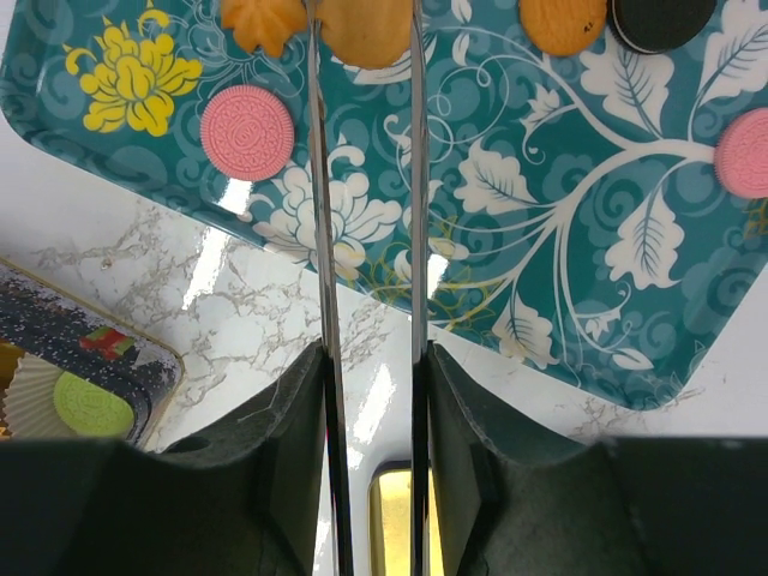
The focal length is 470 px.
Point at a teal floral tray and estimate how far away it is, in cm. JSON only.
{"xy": [595, 257], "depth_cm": 25.1}
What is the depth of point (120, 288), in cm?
25.1
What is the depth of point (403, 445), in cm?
28.0
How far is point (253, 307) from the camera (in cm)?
25.6
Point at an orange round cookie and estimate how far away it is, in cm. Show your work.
Location: (561, 27)
Edges: (523, 28), (603, 28)
Apparent size = 603 - 523 = 80 px
True size: about 3.7 cm
Depth = focal length * true size / apparent size = 470 * 3.7 / 80 = 21.7 cm
